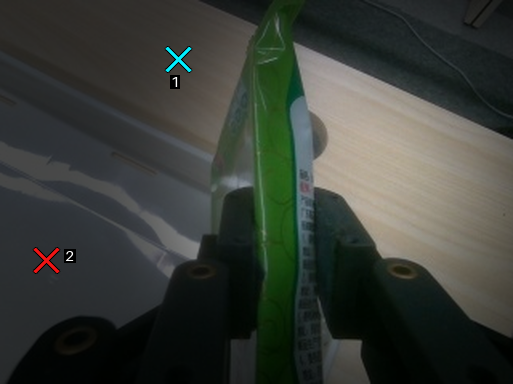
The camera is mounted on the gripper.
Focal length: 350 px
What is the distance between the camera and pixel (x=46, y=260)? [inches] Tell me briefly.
Close to 8.2 inches.

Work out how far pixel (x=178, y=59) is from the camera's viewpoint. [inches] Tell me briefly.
Looks like 11.1 inches.

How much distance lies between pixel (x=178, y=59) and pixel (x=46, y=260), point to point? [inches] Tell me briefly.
Approximately 7.1 inches.

